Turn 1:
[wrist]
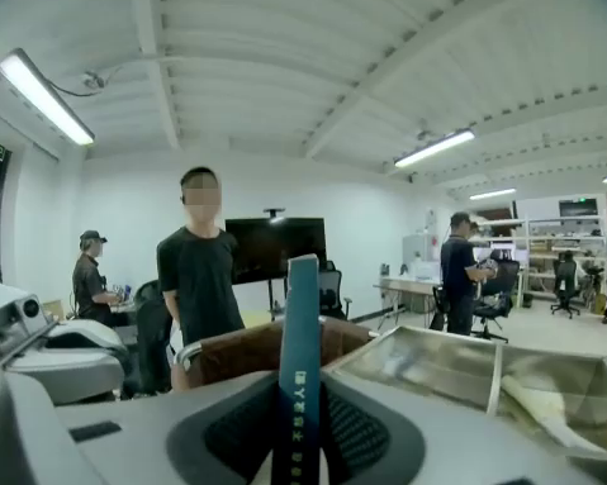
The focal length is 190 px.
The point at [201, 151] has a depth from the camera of 7 feet.
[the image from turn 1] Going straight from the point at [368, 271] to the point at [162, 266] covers 10 feet.
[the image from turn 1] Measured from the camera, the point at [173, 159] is 7 feet away.
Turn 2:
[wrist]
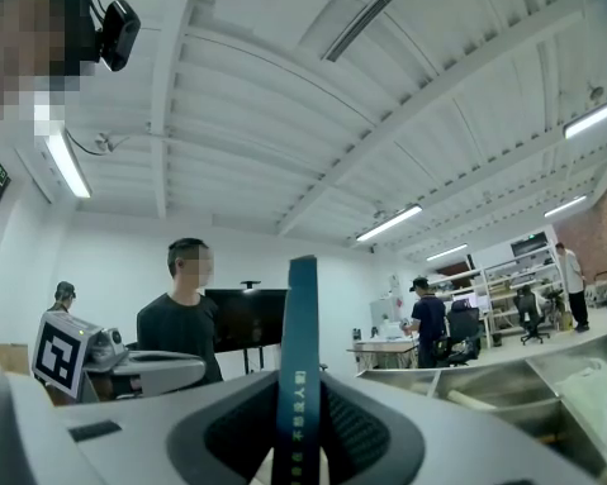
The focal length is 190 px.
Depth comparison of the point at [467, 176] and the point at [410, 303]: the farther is the point at [410, 303].
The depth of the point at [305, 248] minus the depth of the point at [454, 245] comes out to -2 feet.
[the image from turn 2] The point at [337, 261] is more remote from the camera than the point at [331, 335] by 2 feet.
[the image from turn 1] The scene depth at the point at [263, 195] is 8 feet.
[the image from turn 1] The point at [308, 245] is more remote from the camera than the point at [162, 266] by 6 feet.
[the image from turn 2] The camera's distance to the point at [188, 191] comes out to 7 feet.
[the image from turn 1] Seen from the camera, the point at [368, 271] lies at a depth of 10 feet.
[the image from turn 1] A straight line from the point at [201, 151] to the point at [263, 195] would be 3 feet long.
